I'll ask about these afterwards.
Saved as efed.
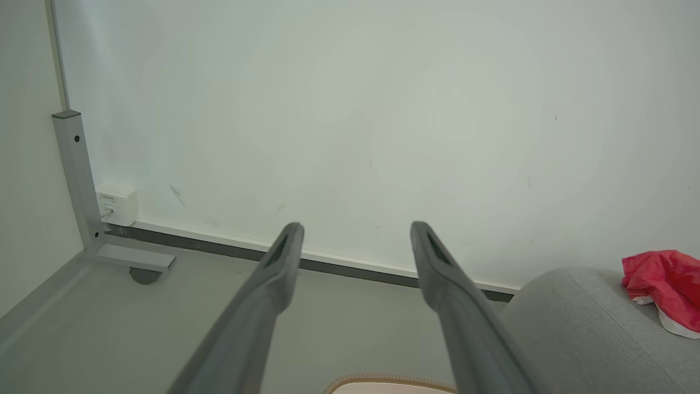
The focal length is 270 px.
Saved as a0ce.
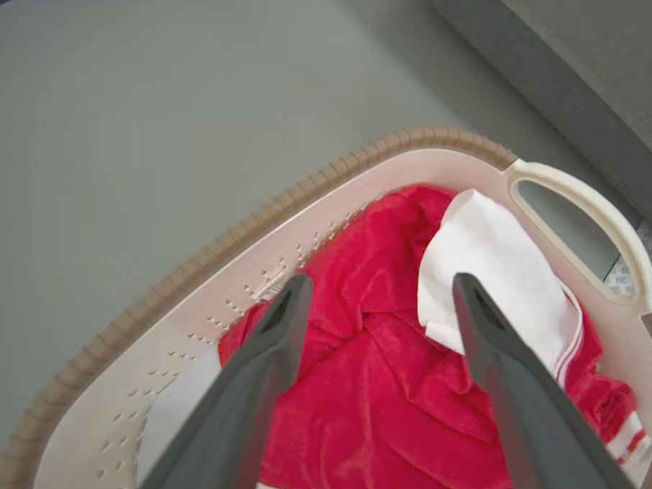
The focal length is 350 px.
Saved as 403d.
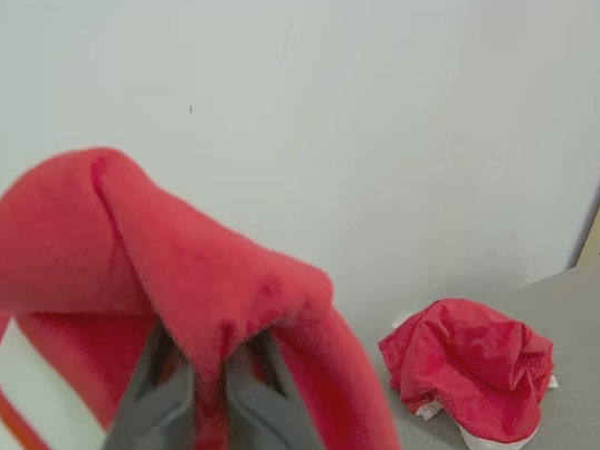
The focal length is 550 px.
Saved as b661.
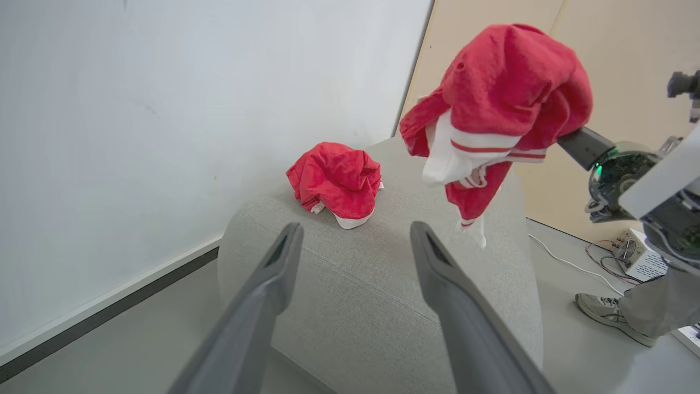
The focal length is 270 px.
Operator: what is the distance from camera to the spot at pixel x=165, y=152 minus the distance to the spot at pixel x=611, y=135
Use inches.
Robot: -28.3 in.
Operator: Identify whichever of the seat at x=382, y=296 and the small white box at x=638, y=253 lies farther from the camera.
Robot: The small white box.
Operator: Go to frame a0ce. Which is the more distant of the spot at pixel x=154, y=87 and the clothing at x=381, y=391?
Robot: The spot at pixel x=154, y=87.
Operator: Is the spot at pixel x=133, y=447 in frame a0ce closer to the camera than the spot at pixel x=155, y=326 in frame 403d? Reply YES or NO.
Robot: NO.
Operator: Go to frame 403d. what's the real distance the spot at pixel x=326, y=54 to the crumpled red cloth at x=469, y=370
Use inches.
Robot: 17.8 in.
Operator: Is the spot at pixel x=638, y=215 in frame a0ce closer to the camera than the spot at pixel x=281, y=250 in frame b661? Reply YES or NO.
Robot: NO.
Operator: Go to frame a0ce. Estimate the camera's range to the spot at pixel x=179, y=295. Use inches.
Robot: 6.8 in.
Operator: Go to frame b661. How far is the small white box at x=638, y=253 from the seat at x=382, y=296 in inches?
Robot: 61.2 in.
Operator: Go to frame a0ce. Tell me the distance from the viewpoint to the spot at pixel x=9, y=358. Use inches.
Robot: 10.9 in.
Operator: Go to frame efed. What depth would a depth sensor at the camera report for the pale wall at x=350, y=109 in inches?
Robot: 23.8 in.
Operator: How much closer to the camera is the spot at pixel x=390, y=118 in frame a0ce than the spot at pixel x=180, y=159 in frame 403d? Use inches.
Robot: 11.0 in.
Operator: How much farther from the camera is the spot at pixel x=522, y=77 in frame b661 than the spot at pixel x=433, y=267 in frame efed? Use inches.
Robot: 3.2 in.
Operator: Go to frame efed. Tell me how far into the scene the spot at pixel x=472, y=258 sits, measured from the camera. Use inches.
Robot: 32.9 in.
